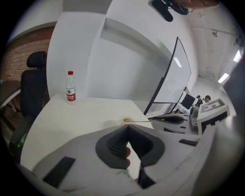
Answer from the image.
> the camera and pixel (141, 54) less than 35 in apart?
Yes
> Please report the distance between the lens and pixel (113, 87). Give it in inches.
About 28.1 in
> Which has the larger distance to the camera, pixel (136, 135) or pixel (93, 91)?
Pixel (93, 91)
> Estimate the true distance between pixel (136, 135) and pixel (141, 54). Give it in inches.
About 32.7 in
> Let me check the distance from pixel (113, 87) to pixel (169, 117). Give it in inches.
About 26.0 in
